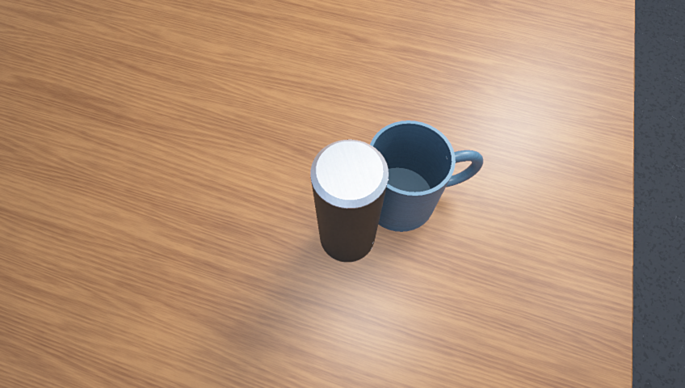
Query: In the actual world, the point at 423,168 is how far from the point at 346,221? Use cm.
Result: approximately 14.8 centimeters
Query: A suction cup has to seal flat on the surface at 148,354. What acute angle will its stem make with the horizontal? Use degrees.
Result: approximately 90°
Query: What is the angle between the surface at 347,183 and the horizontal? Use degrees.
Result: approximately 0°
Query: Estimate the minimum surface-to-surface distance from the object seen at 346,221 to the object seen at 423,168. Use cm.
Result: approximately 0.4 centimeters
